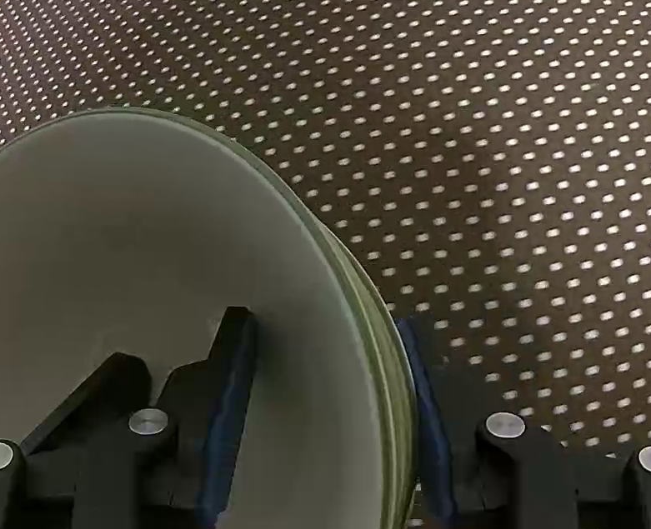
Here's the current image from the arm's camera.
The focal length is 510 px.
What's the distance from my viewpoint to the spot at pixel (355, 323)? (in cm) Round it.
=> approx. 8 cm
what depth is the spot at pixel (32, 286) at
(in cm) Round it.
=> approx. 12 cm
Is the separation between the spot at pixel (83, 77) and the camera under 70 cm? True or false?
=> true
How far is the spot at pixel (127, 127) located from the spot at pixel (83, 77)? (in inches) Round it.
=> approx. 11 in
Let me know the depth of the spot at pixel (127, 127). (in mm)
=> approx. 93 mm
